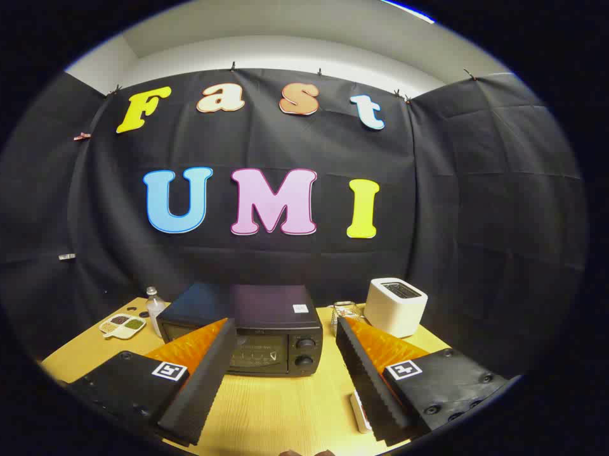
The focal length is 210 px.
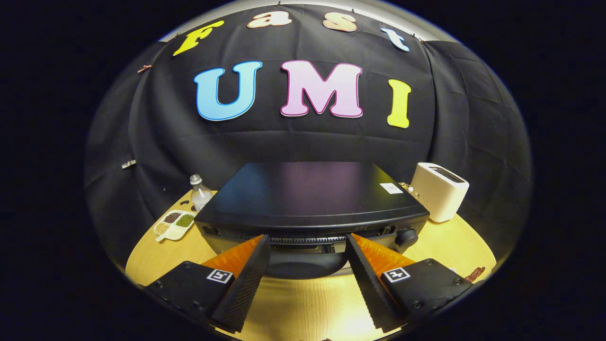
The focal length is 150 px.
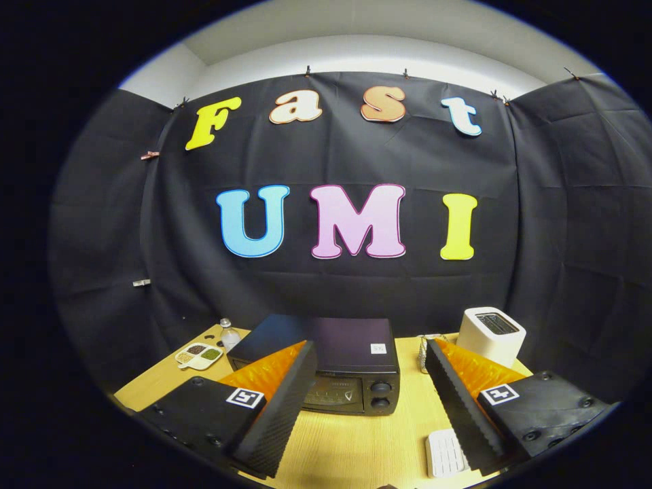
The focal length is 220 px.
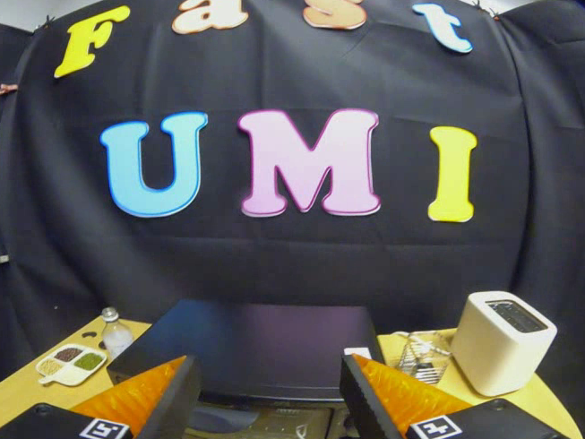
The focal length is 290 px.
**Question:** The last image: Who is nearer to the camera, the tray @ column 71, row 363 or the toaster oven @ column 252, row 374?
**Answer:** Pretty sure it's the toaster oven.

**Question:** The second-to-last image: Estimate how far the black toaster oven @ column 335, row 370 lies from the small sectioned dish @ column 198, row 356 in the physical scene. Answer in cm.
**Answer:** Around 52.6 cm.

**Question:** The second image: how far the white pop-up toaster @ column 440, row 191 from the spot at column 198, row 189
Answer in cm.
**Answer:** I'd say 63.7 cm.

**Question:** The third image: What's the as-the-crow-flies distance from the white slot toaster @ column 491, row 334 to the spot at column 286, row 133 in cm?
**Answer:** ~104.9 cm

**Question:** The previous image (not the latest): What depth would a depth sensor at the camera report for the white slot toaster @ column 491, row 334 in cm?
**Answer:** 35.2 cm, roughly.

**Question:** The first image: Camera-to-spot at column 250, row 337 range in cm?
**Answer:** Roughly 30.8 cm from the viewpoint.

